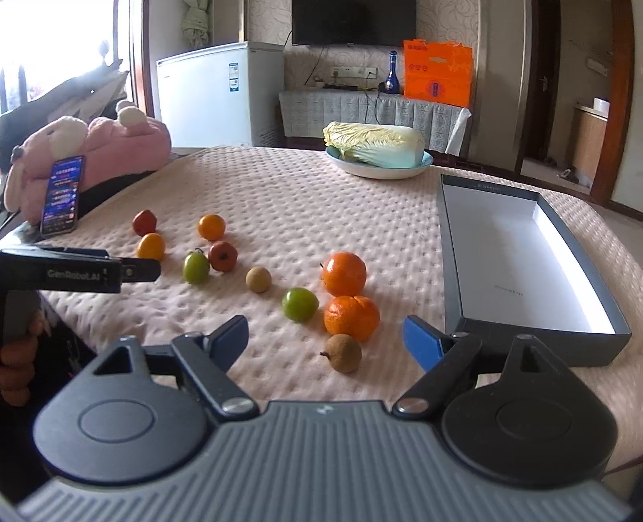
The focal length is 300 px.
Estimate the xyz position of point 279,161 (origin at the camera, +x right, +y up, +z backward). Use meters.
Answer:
(-0.096, 0.173, -0.585)

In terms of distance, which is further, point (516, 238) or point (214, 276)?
point (516, 238)

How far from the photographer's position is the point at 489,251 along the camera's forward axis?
313mm

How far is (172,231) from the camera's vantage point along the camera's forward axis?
1.151ft

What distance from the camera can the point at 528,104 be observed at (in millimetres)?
1586

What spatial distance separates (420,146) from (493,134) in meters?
1.791

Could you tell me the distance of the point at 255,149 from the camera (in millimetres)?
667

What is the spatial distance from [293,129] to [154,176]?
1556mm

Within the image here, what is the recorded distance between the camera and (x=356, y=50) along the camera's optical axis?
184.2cm

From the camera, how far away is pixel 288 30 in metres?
1.871

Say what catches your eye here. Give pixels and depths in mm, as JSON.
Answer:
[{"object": "grey box", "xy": [529, 268], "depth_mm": 285}, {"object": "small brown fruit", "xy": [343, 352], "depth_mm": 183}, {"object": "pink quilted worktop", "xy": [306, 201], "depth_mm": 423}]

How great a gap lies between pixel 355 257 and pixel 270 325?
0.089 metres

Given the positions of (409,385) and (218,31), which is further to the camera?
(218,31)

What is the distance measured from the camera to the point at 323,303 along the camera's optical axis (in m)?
0.252

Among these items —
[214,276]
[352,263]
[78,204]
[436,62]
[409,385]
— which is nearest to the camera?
[409,385]

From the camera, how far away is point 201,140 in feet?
6.236

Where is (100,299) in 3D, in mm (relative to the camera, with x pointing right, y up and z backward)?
(-211, -50, -217)

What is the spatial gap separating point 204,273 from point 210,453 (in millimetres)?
245
